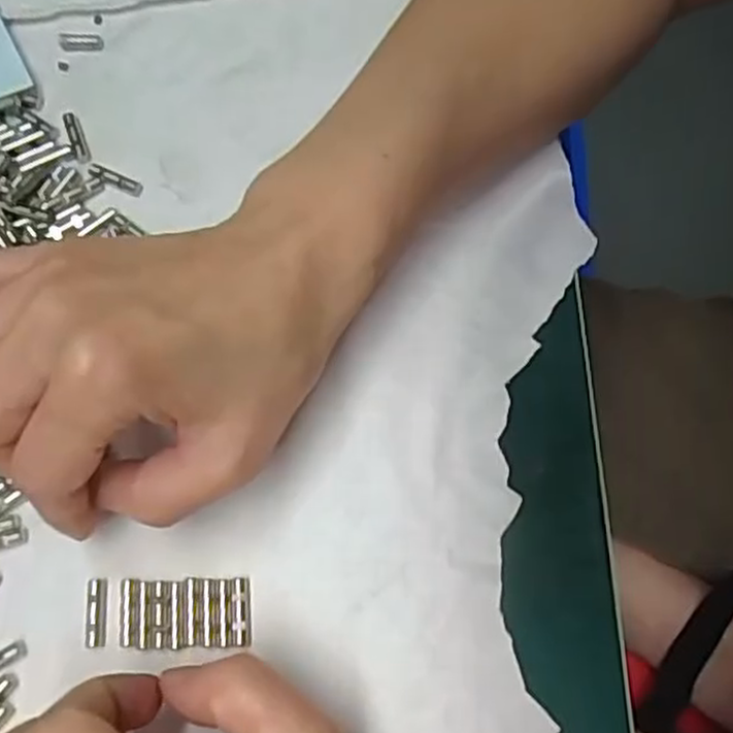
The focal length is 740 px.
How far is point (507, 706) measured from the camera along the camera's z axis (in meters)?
0.22

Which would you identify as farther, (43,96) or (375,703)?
(43,96)

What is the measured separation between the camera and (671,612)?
1.475ft

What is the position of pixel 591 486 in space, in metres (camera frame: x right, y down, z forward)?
(0.073, 0.039, 0.237)

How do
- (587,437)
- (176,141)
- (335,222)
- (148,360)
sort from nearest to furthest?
(148,360)
(335,222)
(587,437)
(176,141)

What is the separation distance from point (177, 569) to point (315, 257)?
10.9 cm

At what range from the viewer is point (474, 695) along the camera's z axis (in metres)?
0.22

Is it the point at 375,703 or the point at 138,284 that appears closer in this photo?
the point at 138,284

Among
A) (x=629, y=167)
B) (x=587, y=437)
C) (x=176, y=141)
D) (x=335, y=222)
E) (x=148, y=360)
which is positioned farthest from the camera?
(x=629, y=167)

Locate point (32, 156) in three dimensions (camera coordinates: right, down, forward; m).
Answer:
(-0.123, -0.077, 0.279)

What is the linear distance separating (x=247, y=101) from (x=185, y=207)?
0.166ft

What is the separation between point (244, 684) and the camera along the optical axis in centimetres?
19.3

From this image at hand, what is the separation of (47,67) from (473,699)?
0.901 ft

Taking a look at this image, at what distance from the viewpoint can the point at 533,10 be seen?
0.773 feet

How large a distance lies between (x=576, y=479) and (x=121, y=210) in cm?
18.6

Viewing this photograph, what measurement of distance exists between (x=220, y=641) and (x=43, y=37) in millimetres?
237

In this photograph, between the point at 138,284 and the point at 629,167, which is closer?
the point at 138,284

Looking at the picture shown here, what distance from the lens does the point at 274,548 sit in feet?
0.77

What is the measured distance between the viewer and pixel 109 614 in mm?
230

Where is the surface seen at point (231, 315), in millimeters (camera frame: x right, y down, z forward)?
(-35, -13, 197)

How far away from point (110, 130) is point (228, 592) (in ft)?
0.58

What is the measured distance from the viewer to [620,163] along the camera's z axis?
1.435ft

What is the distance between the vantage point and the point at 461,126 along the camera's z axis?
9.25 inches
